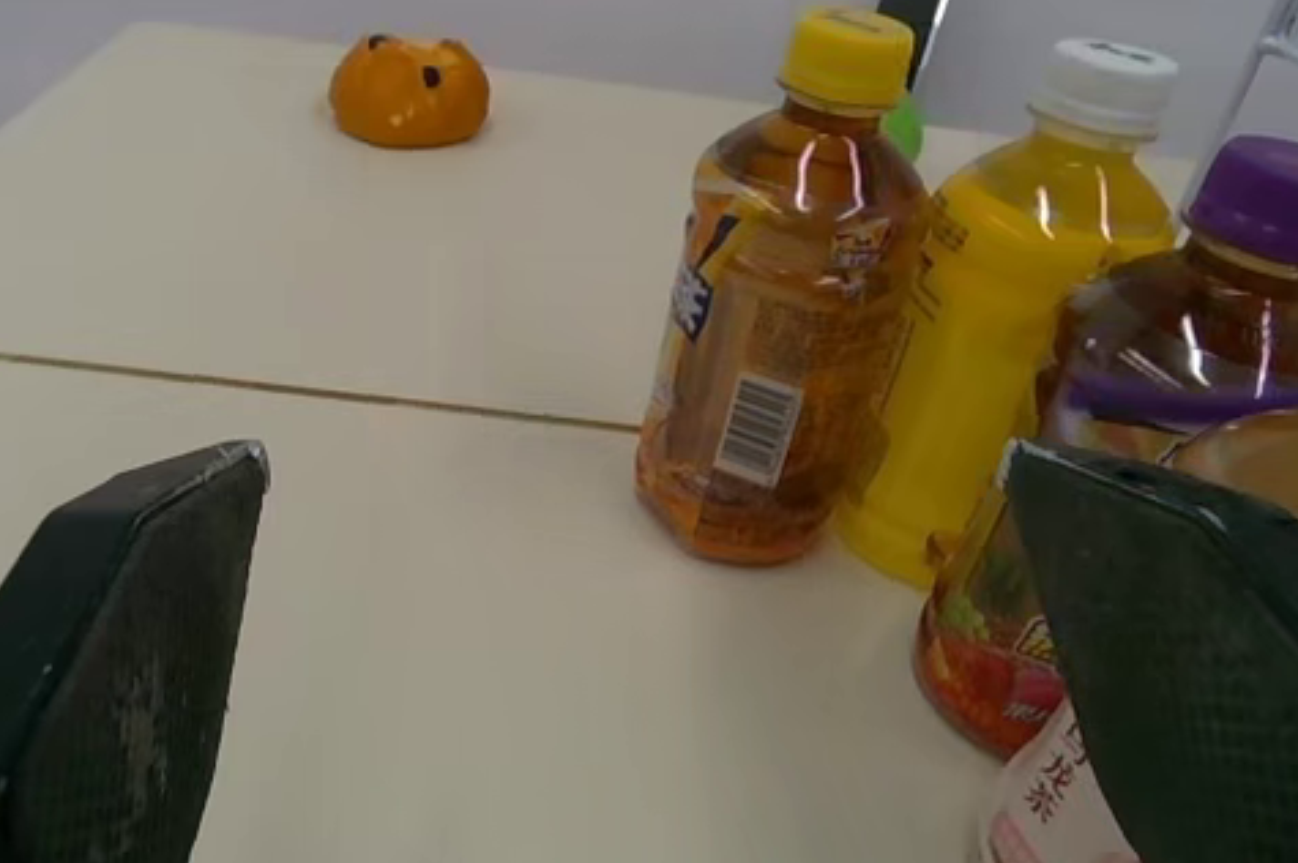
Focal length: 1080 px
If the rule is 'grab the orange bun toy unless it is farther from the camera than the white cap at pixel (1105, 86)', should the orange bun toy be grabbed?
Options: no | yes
no

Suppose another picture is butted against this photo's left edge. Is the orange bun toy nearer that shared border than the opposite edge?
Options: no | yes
yes

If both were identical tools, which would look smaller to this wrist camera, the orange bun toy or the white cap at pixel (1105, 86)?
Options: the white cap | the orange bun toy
the orange bun toy

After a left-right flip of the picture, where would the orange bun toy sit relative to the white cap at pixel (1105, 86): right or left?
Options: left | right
right

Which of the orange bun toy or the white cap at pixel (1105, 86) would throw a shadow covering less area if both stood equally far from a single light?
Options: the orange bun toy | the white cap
the white cap

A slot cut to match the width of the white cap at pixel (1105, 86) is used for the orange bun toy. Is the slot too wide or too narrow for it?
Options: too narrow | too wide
too narrow

